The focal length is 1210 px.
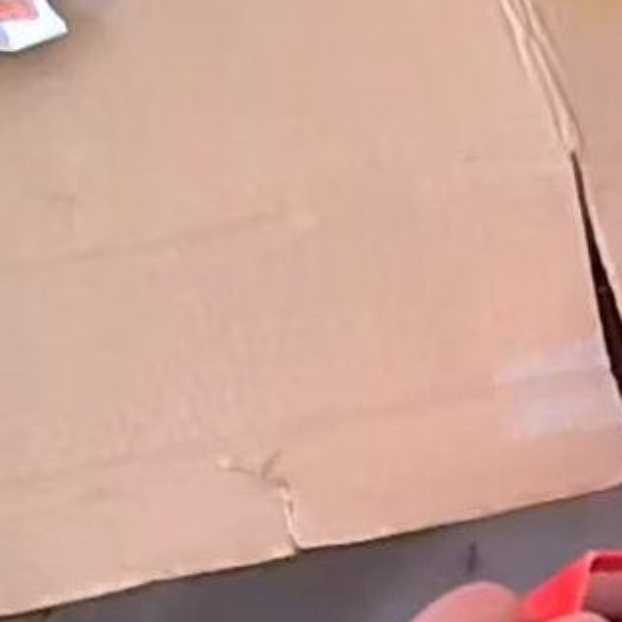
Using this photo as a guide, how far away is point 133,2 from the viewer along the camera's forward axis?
441 millimetres

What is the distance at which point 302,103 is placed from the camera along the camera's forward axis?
42.9cm

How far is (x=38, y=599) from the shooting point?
1.289 feet

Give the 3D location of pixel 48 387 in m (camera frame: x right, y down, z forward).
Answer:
(-0.087, 0.025, 0.399)

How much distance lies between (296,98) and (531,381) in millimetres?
128

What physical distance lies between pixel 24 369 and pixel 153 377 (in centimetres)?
4.3

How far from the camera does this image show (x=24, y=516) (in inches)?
15.54

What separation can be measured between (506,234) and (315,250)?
0.218 ft

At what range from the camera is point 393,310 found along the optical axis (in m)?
0.42

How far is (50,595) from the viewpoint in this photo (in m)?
0.39

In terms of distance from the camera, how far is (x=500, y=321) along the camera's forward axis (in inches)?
16.63

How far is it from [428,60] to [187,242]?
11.3 centimetres

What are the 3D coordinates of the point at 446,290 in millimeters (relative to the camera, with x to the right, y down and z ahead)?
(46, -8, 420)

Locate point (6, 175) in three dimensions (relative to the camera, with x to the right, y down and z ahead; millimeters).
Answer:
(-104, -46, 406)

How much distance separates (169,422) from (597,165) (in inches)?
6.93

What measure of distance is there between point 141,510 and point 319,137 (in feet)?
0.46

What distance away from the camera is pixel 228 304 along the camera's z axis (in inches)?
16.12

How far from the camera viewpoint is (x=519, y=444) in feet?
1.38
